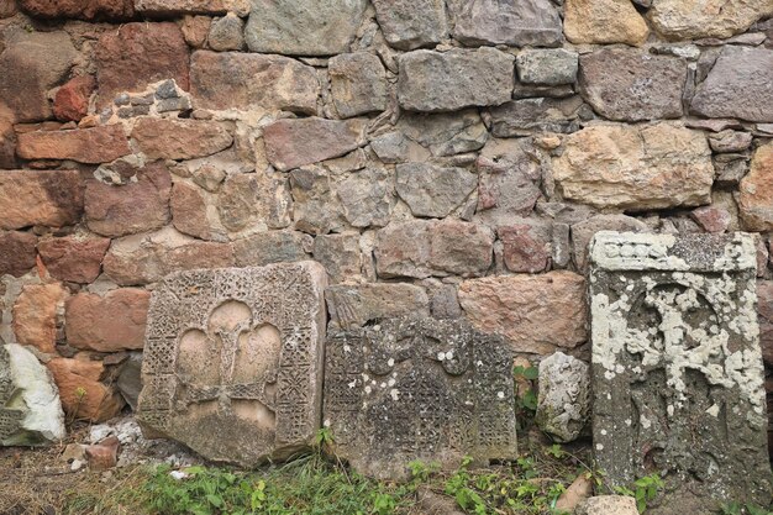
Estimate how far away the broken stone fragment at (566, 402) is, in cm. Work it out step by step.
Opposite edges: (565, 353), (559, 442)
True size: about 35.2 cm
Size in the image = sqrt((565 - 559)^2 + (442 - 353)^2) = 89 px
Focal length: about 730 px
Distance = focal length * true size / size in the image = 730 * 35.2 / 89 = 288.7 cm
